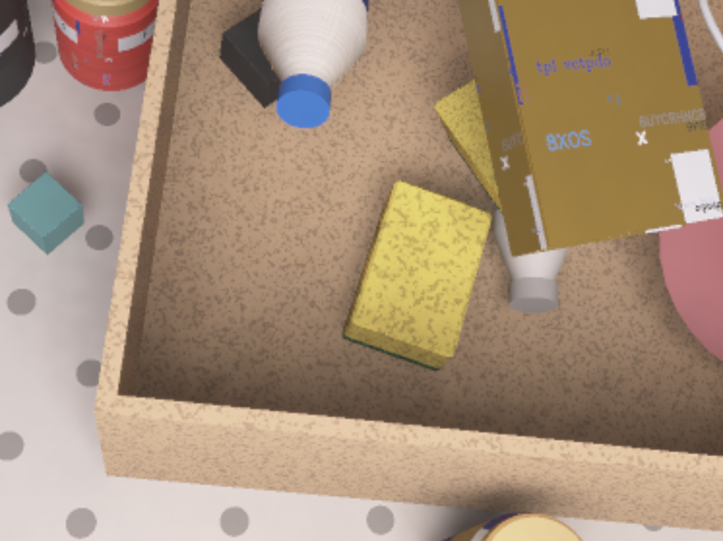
<question>what is distance of the point at (x=712, y=452) to the camera
A. 112.6 centimeters
B. 68.3 centimeters</question>
<answer>B.</answer>
<question>Measured from the camera, is the cube at (x=47, y=214) farther than the point at (x=714, y=489)?
A. Yes
B. No</question>
<answer>A.</answer>
<question>Find the depth of the point at (x=419, y=520).
A. 63.9 centimeters
B. 100.8 centimeters
C. 40.5 centimeters</question>
<answer>A.</answer>
